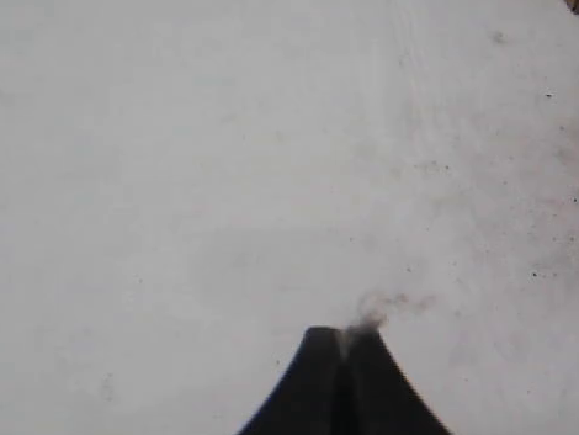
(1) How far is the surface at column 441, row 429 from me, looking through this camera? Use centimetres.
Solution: 8.0
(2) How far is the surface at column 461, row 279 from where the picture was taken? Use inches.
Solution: 9.6
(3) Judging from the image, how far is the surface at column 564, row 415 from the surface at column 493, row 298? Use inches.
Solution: 1.9
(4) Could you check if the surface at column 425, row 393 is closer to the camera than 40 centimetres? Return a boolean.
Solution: true
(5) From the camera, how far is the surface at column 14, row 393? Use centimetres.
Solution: 21.8
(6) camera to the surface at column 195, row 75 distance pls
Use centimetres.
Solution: 32.7
